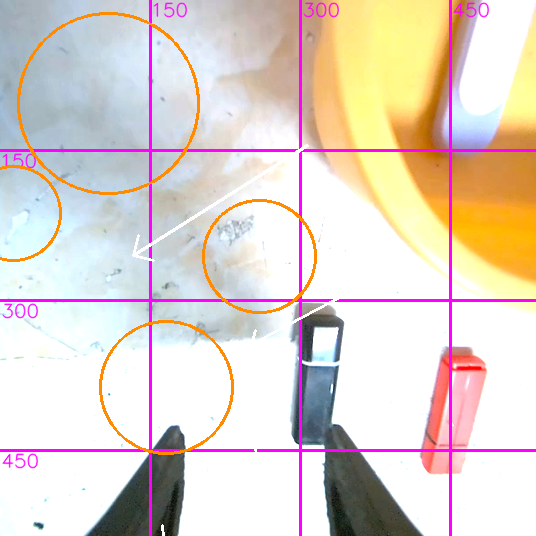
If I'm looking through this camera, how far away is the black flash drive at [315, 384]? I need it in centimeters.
12.5 cm
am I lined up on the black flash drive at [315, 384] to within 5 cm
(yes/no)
yes
